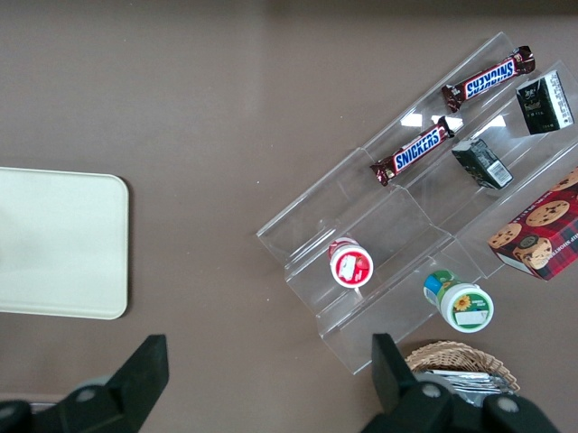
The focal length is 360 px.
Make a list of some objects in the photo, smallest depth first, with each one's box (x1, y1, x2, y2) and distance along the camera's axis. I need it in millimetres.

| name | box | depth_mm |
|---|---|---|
| white plastic jar | [424, 270, 494, 333] | 372 |
| white plastic jar | [329, 237, 374, 289] | 412 |
| chocolate bar | [452, 139, 513, 189] | 480 |
| chocolate bar | [370, 116, 454, 186] | 522 |
| round wicker basket | [406, 341, 520, 392] | 592 |
| clear plastic organizer tray | [257, 33, 578, 373] | 597 |

